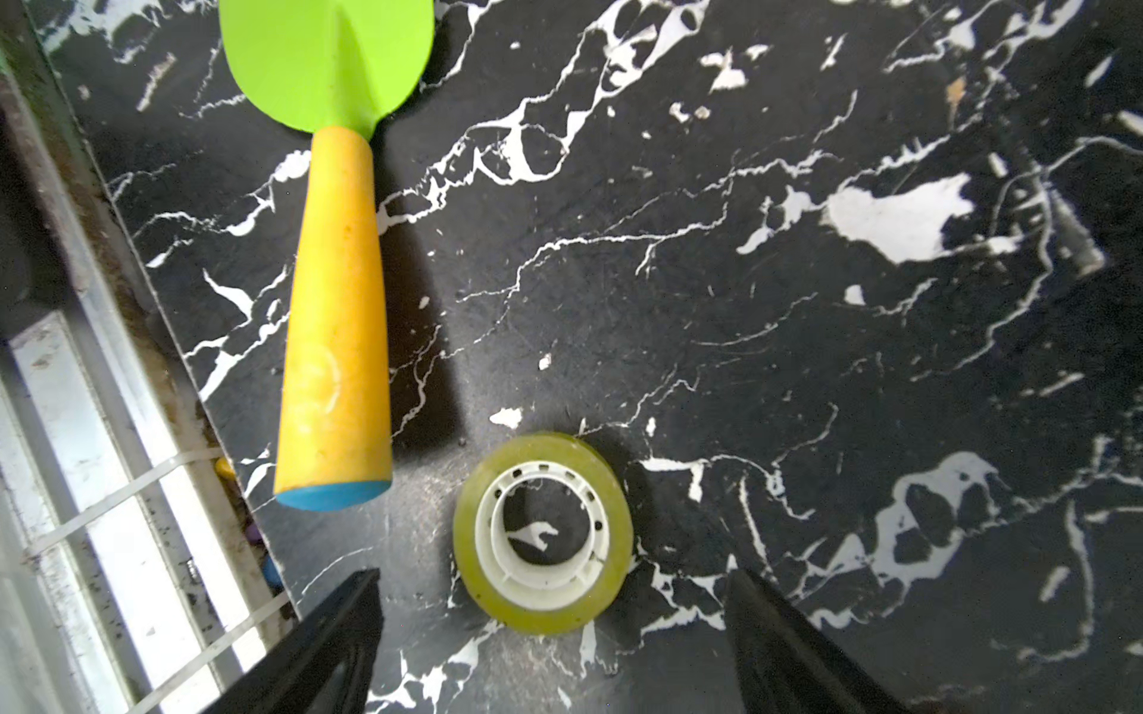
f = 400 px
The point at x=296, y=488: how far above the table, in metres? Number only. 0.040
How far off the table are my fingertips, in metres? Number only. 0.027
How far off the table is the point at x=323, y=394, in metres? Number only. 0.035
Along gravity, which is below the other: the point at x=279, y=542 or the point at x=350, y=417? point at x=279, y=542
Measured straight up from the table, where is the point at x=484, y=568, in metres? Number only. 0.017
